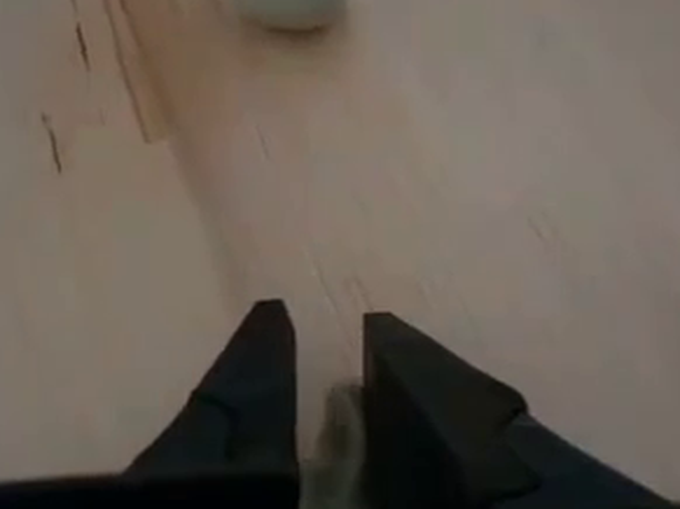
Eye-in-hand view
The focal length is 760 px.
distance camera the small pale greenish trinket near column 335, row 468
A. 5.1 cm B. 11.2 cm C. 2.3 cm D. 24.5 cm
B
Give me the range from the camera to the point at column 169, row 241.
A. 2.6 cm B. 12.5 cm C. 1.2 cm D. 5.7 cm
B
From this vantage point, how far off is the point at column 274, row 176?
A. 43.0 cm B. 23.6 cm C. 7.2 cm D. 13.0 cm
D
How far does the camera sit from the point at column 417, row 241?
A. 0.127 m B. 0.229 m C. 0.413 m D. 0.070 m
A
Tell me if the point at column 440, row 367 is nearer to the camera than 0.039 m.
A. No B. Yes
A
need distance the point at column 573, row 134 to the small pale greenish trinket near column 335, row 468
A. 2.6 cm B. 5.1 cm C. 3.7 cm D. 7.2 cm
D
